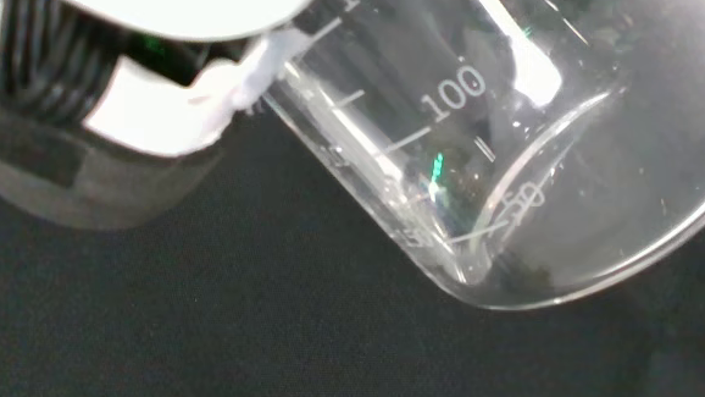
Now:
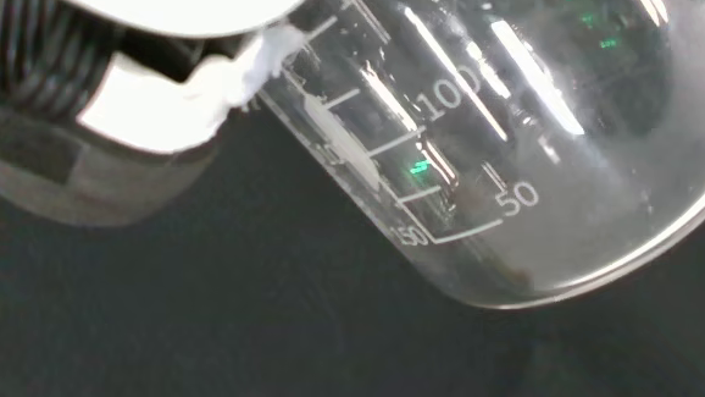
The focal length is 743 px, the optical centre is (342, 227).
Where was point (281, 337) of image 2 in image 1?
[354, 391]
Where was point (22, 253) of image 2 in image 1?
[83, 306]
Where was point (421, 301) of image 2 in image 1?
[509, 348]
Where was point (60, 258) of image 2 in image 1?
[121, 310]
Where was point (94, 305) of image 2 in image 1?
[156, 359]
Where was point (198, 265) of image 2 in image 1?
[262, 314]
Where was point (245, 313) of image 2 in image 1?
[315, 365]
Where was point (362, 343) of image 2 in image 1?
out of view
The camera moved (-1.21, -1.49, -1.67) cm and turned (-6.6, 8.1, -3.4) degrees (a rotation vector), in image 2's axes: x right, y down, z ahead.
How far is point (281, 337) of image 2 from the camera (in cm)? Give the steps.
In image 1: (354, 391)
Lens distortion: small
With the camera's turn undone = (354, 391) rotated by (6.6, -8.1, 3.4) degrees = (242, 301)
Shift in x = 242 − 281 = -39 px
Pixels from centre = 242 − 342 = -100 px
Depth = (focal length × move right − pixels from centre × move ahead) ÷ shift = (743 × (-1.21) − (-100) × (-1.67)) ÷ (-39) = (-899.03 − 167) ÷ (-39) = -1066.03 ÷ (-39) = 27.3 cm
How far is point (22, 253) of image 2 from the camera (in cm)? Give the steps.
In image 1: (83, 306)
Lens distortion: small
With the camera's turn undone = (83, 306) rotated by (6.6, -8.1, 3.4) degrees = (-42, 203)
Shift in x = -42 − 22 = -64 px
Pixels from centre = -42 − 342 = -384 px
Depth = (focal length × move right − pixels from centre × move ahead) ÷ shift = (743 × (-1.21) − (-384) × (-1.67)) ÷ (-64) = (-899.03 − 641.28) ÷ (-64) = -1540.31 ÷ (-64) = 24.1 cm
